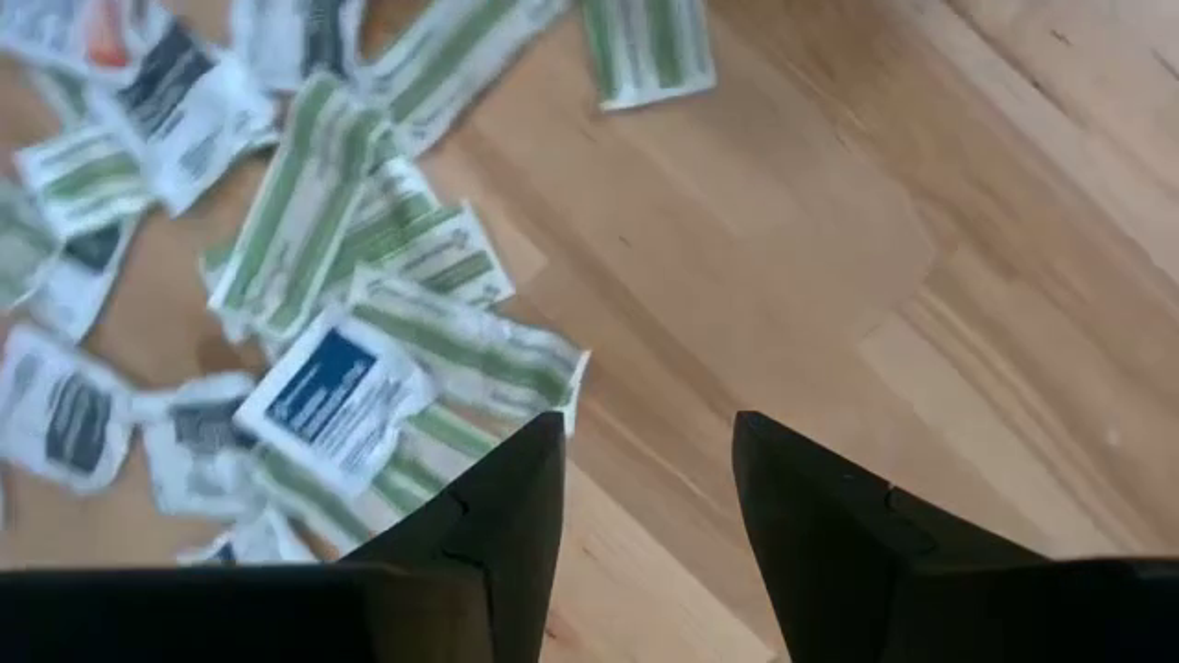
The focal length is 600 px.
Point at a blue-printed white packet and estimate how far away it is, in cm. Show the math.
Pixel: (325, 411)
Edges: (293, 461), (387, 336)
Span in pixels = sqrt((387 - 293)**2 + (461 - 336)**2) = 156 px
Actual span ~ 5.2 cm
Depth = focal length * actual span / span in pixels = 600 * 5.2 / 156 = 20.0 cm
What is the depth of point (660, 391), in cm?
19.0
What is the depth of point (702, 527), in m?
0.193
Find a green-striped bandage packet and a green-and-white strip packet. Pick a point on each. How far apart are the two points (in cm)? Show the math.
Green-striped bandage packet: at (645, 34), depth ~ 17.7 cm
Green-and-white strip packet: at (505, 367), depth ~ 19.3 cm
Difference across the image ~ 11.0 cm
Depth difference = 19.3 - 17.7 = 1.6 cm
Distance = sqrt(difference across the image**2 + depth difference**2) = sqrt(11.0**2 + 1.6**2) = 11.1 cm
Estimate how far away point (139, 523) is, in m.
0.219
